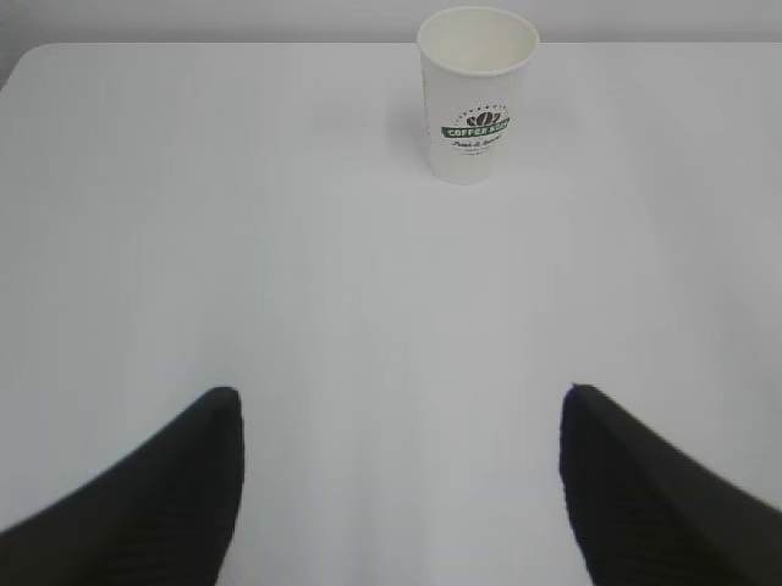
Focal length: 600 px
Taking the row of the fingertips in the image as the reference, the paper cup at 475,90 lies above it.
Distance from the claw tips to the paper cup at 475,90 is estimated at 14.2 inches.
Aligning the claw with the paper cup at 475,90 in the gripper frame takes 2.2 inches to the right and 1.6 inches up.
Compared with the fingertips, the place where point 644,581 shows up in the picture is lower.
